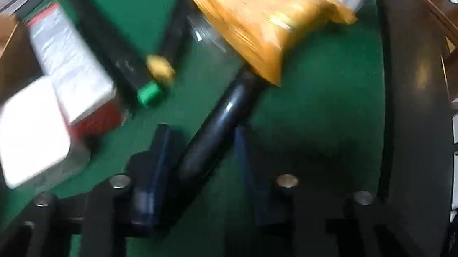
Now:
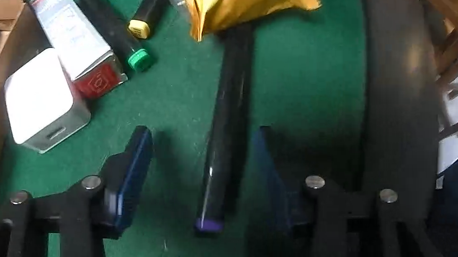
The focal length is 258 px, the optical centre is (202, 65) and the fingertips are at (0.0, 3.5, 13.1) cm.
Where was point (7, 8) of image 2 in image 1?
out of view
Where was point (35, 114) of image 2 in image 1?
[29, 157]
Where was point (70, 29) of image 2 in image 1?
[68, 59]
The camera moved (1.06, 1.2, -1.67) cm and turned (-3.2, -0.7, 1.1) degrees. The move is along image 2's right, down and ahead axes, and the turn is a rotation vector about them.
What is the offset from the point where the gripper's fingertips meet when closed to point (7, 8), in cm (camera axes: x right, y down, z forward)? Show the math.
In image 1: out of view, so can't triangulate
Depth ≈ 15.5 cm
Right of the camera ≈ -15.2 cm
Down from the camera ≈ -4.4 cm
From the fingertips = (right, down, depth) - fingertips = (-15.2, -4.4, 15.5) - (0.0, 3.5, 13.1) = (-15.2, -7.9, 2.4) cm
Between the fingers? no
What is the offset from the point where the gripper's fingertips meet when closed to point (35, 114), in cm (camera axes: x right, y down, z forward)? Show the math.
In image 1: (29, 157)
Lens distortion: too large to triangulate
Depth ≈ 11.9 cm
Right of the camera ≈ -9.2 cm
Down from the camera ≈ 2.7 cm
From the fingertips = (right, down, depth) - fingertips = (-9.2, 2.7, 11.9) - (0.0, 3.5, 13.1) = (-9.2, -0.8, -1.2) cm
Between the fingers? no
